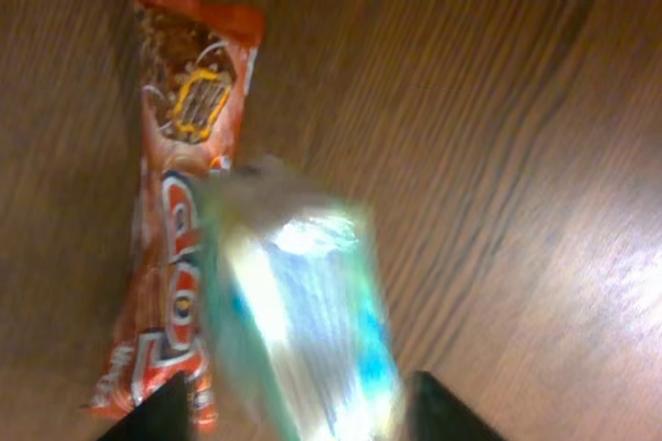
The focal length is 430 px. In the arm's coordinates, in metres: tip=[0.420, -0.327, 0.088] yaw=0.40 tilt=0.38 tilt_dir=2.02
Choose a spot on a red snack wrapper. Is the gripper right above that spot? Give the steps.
Red snack wrapper: at (201, 39)
Where the gripper would land: (304, 304)
Error right in the picture: about -0.040 m
Error up in the picture: about 0.107 m
Picture right, in the arm's axes = (cos(yaw), sin(yaw)) = (cos(0.40), sin(0.40)) = (0.921, 0.389)
Picture up, in the arm's axes = (-sin(yaw), cos(yaw)) = (-0.389, 0.921)
Move = error right * picture right + error up * picture up = -0.040 * (0.921, 0.389) + 0.107 * (-0.389, 0.921) = (-0.078, 0.083) m
New position = tip + move = (0.420, -0.327) + (-0.078, 0.083) = (0.342, -0.244) m
Length of the move = sqrt((-0.078)^2 + 0.083^2) = 0.114 m
Lined up (within 0.02 m)? 0.114 >= 0.02, so no
